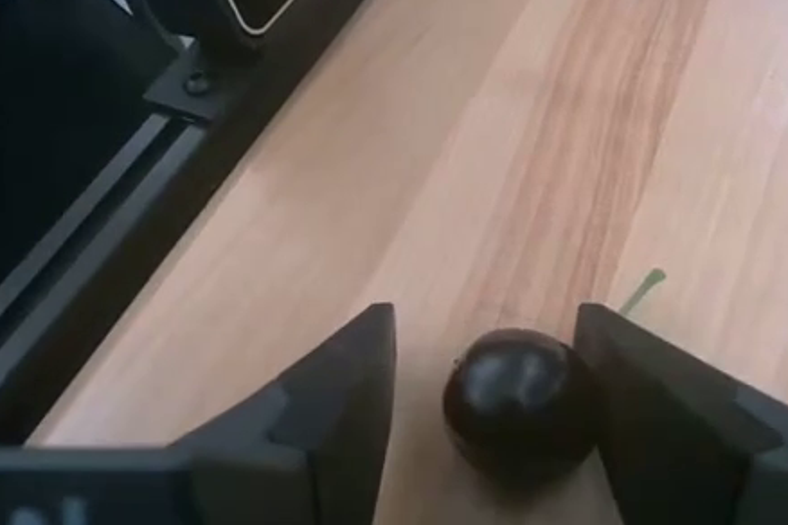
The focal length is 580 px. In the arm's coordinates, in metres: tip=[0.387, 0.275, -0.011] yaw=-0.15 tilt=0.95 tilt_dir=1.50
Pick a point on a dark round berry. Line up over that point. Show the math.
Dark round berry: pixel (519, 409)
Spot straight below the gripper: (492, 346)
Offset right in the picture ≈ 0.004 m
Offset up in the picture ≈ -0.017 m
Picture right, in the arm's axes = (cos(yaw), sin(yaw)) = (cos(-0.15), sin(-0.15)) = (0.989, -0.149)
Picture up, in the arm's axes = (-sin(yaw), cos(yaw)) = (0.149, 0.989)
Move = offset right × picture right + offset up × picture up = 0.004 × (0.989, -0.149) + (-0.017) × (0.149, 0.989) = (0.001, -0.017) m
Target = tip + move = (0.387, 0.275) + (0.001, -0.017) = (0.388, 0.258) m
Length of the move = √(0.001² + (-0.017)²) = 0.017 m
Already lined up (within 0.02 m)? 0.017 < 0.02, so yes
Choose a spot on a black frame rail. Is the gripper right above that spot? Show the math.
Black frame rail: pixel (132, 159)
Spot straight below the gripper: (492, 346)
Offset right in the picture ≈ -0.077 m
Offset up in the picture ≈ 0.043 m
Picture right, in the arm's axes = (cos(yaw), sin(yaw)) = (cos(-0.15), sin(-0.15)) = (0.989, -0.149)
Picture up, in the arm's axes = (-sin(yaw), cos(yaw)) = (0.149, 0.989)
Move = offset right × picture right + offset up × picture up = -0.077 × (0.989, -0.149) + 0.043 × (0.149, 0.989) = (-0.070, 0.054) m
Target = tip + move = (0.387, 0.275) + (-0.070, 0.054) = (0.317, 0.329) m
Length of the move = √((-0.070)² + 0.054²) = 0.088 m
Lined up (within 0.02 m)? 0.088 ≥ 0.02, so no
